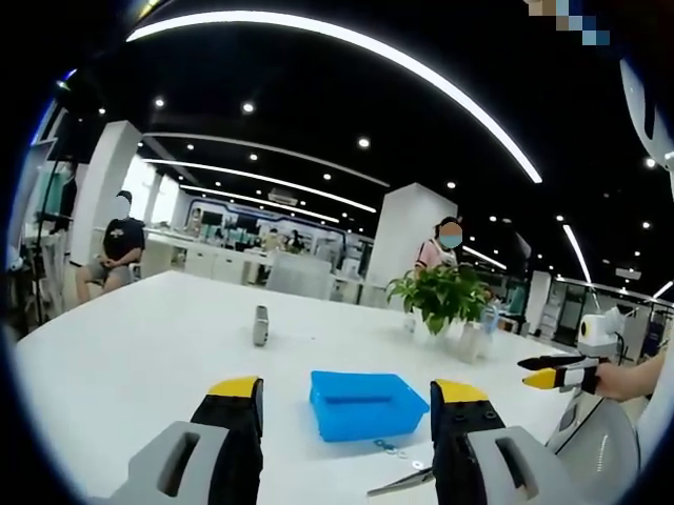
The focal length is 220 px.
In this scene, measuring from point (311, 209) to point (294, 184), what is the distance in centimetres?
76.1

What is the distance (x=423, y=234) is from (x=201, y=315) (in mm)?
3406

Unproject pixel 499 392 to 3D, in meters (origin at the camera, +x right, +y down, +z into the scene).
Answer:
(0.410, 0.322, 0.429)

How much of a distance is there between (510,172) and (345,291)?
3408 millimetres

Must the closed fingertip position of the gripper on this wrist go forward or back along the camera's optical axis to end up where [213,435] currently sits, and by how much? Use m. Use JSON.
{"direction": "back", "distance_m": 0.065}

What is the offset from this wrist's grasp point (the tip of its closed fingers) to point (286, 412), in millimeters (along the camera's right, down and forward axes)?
(-96, 155, 166)

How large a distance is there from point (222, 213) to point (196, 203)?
995 millimetres

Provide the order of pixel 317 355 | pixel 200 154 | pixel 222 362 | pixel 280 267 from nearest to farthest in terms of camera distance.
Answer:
1. pixel 222 362
2. pixel 317 355
3. pixel 280 267
4. pixel 200 154

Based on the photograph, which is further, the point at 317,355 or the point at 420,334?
the point at 420,334

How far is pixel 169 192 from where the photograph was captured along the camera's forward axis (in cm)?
437.1

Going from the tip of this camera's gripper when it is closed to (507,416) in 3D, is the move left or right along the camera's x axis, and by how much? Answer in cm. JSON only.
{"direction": "right", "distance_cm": 34.9}

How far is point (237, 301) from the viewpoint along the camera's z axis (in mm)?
775

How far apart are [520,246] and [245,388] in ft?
6.617

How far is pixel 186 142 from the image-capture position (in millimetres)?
3053

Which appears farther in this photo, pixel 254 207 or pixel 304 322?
pixel 254 207

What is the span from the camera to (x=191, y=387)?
248 millimetres

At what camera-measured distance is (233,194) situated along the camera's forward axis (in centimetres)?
497.1

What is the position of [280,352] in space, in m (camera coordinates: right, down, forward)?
(-0.157, 0.186, 0.480)

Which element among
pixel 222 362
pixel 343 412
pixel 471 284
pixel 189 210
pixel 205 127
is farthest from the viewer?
pixel 189 210

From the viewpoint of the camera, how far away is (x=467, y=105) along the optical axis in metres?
1.135

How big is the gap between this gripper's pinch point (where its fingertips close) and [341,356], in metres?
0.467

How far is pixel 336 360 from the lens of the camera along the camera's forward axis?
0.518 meters

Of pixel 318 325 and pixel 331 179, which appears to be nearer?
pixel 318 325

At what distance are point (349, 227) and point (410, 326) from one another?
4.600 m

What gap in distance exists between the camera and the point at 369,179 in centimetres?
401.9

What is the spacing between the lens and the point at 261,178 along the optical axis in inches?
183.92

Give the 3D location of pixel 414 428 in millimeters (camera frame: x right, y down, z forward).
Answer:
(108, 251, 282)
